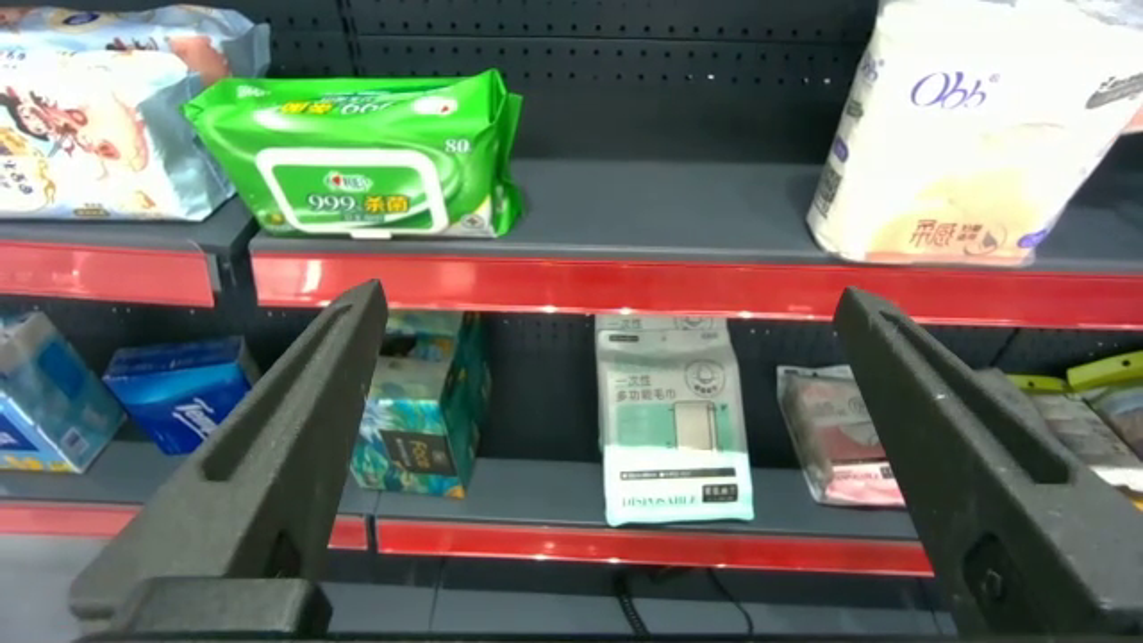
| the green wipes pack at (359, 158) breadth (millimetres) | 103 |
